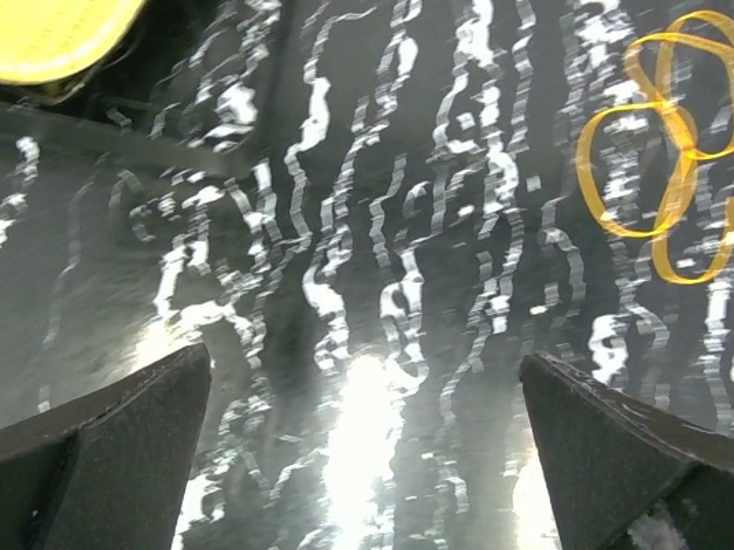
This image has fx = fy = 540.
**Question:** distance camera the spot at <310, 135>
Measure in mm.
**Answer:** 375 mm

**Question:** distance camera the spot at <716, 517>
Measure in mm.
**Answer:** 68 mm

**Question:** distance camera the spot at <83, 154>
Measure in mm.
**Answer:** 345 mm

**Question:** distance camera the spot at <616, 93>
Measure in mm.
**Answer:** 428 mm

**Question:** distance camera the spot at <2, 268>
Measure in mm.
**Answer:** 328 mm

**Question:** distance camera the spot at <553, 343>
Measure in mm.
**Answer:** 391 mm

